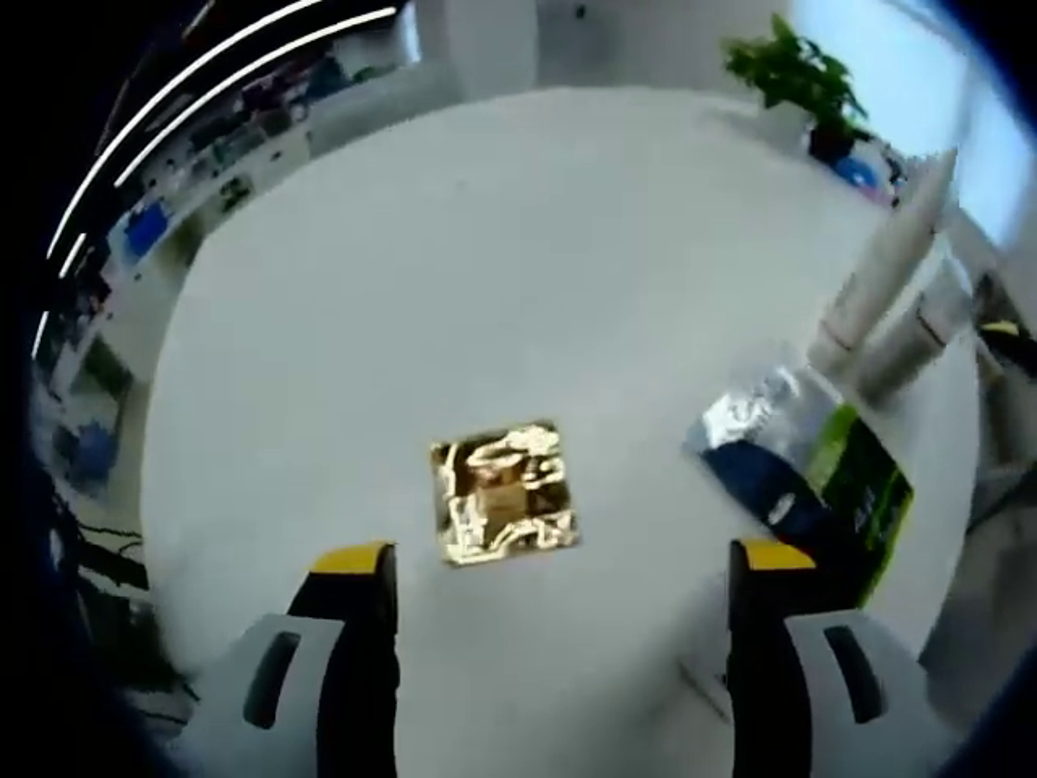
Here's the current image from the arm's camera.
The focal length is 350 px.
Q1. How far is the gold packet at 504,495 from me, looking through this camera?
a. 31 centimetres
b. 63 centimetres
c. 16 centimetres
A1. c

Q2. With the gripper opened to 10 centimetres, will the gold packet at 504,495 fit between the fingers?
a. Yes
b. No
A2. a

